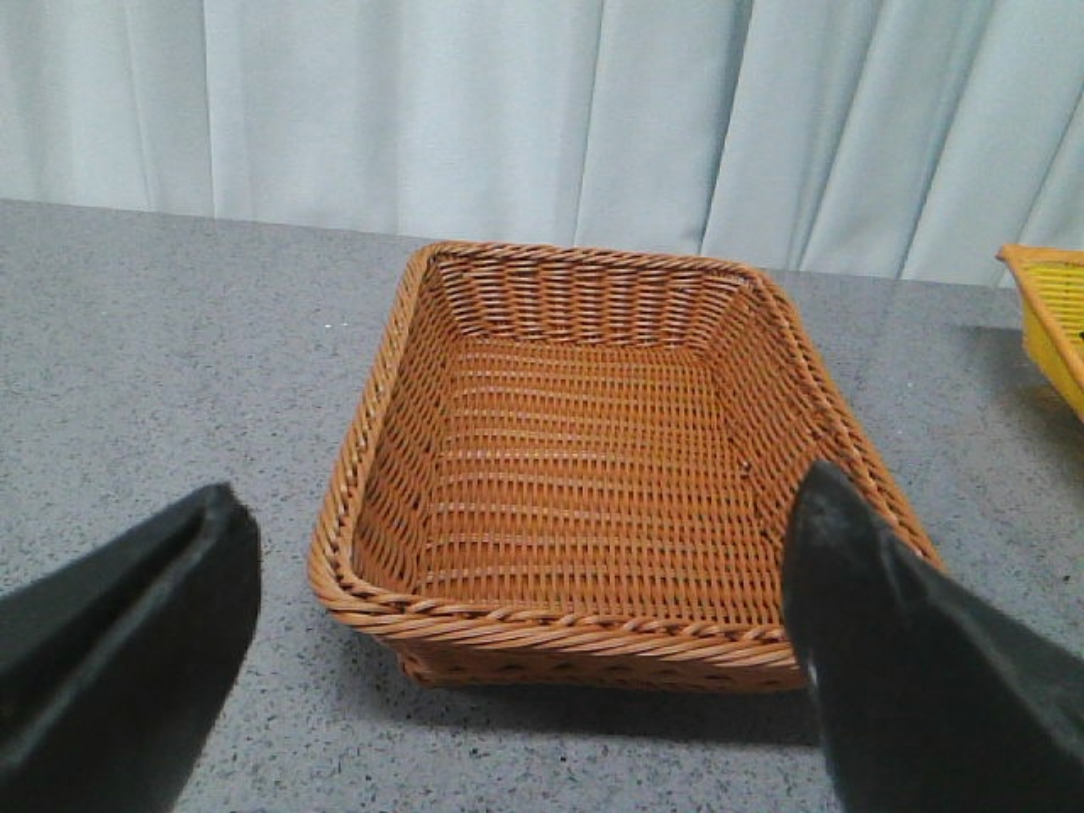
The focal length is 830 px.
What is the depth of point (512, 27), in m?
0.655
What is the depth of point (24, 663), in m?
0.063
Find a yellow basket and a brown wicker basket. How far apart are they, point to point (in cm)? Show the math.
Yellow basket: pixel (1047, 275), depth ≈ 60.7 cm
Brown wicker basket: pixel (585, 436), depth ≈ 47.2 cm
Offset in the image plane ≈ 35.8 cm
Depth offset = 60.7 - 47.2 = 13.5 cm
Distance = √(offset in the image plane² + depth offset²) = √(35.8² + 13.5²) = 38.3 cm
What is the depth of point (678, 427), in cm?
48.9
